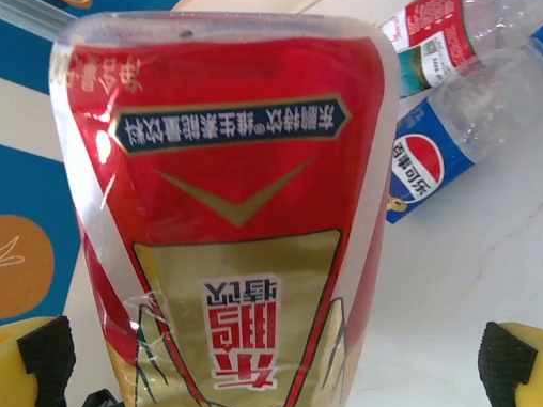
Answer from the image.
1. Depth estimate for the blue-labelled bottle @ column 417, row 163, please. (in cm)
~30.3 cm
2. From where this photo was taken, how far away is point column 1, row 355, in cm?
~7.3 cm
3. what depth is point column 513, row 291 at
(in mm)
~272 mm
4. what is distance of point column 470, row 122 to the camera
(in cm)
~28.7 cm
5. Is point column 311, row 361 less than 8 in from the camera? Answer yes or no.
yes
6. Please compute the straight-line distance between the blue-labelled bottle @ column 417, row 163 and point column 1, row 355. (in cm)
~28.2 cm
